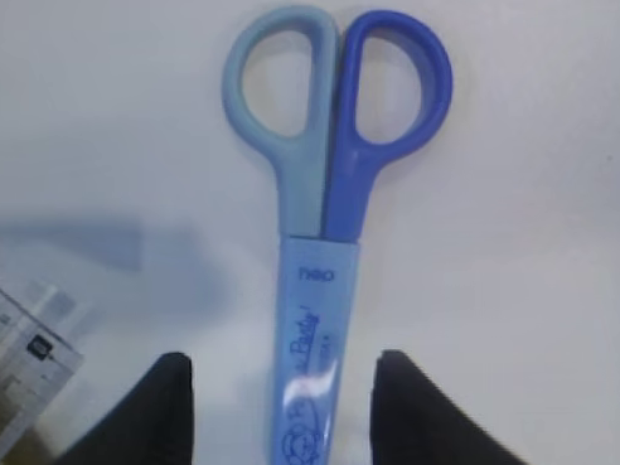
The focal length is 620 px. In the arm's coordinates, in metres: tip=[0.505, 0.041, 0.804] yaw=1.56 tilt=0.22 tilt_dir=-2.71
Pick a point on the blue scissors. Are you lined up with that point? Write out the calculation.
Blue scissors: at (321, 240)
Spot straight below the gripper: (296, 348)
Offset right in the picture ≈ 0.006 m
Offset up in the picture ≈ 0.027 m
Picture right, in the arm's axes = (cos(yaw), sin(yaw)) = (cos(1.56), sin(1.56)) = (0.011, 1.000)
Picture up, in the arm's axes = (-sin(yaw), cos(yaw)) = (-1.000, 0.011)
Move = offset right × picture right + offset up × picture up = 0.006 × (0.011, 1.000) + 0.027 × (-1.000, 0.011) = (-0.027, 0.006) m
New position = tip + move = (0.505, 0.041) + (-0.027, 0.006) = (0.478, 0.047) m
Length of the move = √((-0.027)² + 0.006²) = 0.028 m
Lined up (within 0.02 m)? 0.028 ≥ 0.02, so no
